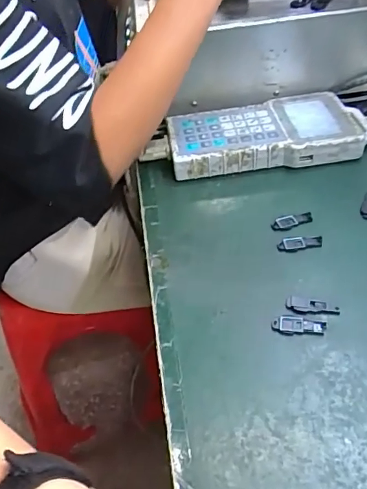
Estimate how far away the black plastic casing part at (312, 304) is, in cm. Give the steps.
Edges: (285, 303), (340, 312)
Real size ≈ 4.4 cm
Size in pixels = √((340 − 285)² + (312 − 303)²) = 56 px
Focal length ≈ 470 px
Distance from the camera = focal length × real size / size in pixels = 470 × 4.4 / 56 = 36.9 cm
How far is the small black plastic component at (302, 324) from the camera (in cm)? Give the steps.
Edges: (271, 324), (326, 327)
Real size ≈ 4.2 cm
Size in pixels = √((326 − 271)² + (327 − 324)²) = 55 px
Distance from the camera = focal length × real size / size in pixels = 470 × 4.2 / 55 = 35.9 cm
